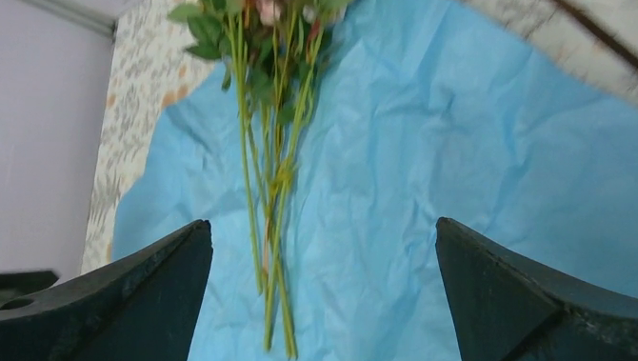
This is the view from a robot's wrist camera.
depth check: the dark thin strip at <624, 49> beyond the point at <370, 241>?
Nope.
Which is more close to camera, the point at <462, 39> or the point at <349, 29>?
The point at <462, 39>.
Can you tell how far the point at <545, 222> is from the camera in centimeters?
About 26.4 cm.
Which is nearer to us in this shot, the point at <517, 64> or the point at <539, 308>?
The point at <539, 308>.
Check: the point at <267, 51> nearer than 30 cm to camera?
Nope.
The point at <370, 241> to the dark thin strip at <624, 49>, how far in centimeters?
About 22.8 cm.
